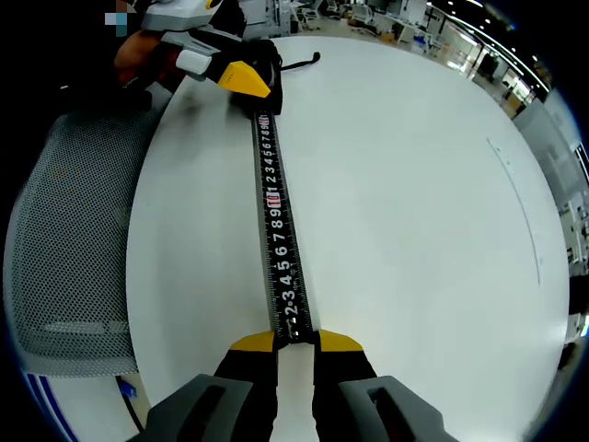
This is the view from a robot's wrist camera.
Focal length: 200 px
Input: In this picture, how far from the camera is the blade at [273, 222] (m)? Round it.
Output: 0.13 metres.
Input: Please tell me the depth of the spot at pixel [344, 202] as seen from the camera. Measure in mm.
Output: 160 millimetres.
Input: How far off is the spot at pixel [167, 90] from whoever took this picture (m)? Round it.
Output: 0.24 metres.
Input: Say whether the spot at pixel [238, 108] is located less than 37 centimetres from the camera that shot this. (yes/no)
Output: Yes.
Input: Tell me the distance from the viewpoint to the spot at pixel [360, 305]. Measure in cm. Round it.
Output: 14 centimetres.
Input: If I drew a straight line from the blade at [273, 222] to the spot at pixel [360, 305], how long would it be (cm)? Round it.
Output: 9 centimetres.
